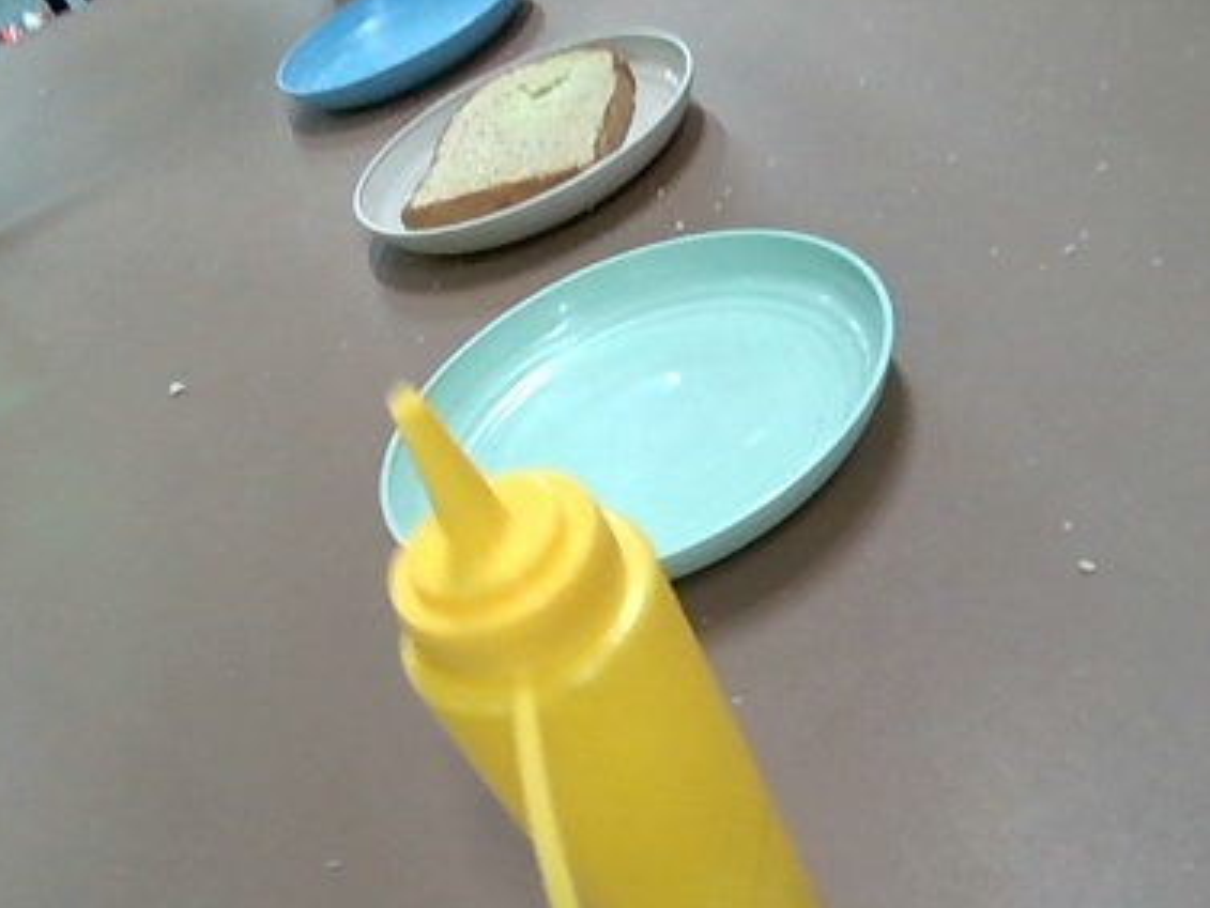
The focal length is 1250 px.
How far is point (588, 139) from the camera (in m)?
0.63
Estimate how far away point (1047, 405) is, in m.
0.41
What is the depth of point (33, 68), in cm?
136.1
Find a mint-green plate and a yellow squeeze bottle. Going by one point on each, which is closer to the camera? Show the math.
Mint-green plate: pixel (698, 373), depth ~ 47.9 cm
Yellow squeeze bottle: pixel (553, 659), depth ~ 19.1 cm
Compare the depths: 19.1 < 47.9
Closer to the camera: yellow squeeze bottle
